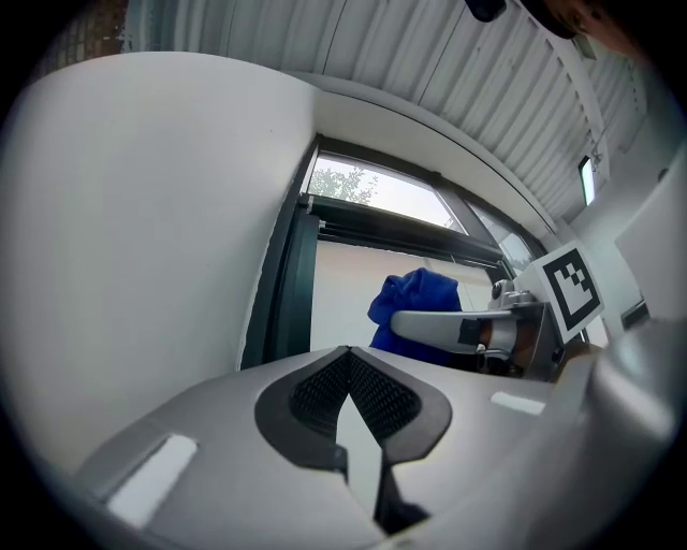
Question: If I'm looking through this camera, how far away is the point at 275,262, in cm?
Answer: 27.7 centimetres.

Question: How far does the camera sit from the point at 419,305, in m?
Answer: 0.134 metres.

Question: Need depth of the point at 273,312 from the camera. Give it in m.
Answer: 0.238 metres.

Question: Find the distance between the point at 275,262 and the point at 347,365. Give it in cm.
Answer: 23.3 centimetres.

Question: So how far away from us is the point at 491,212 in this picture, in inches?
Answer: 52.7 inches.

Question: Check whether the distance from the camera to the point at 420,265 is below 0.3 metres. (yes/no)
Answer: No.

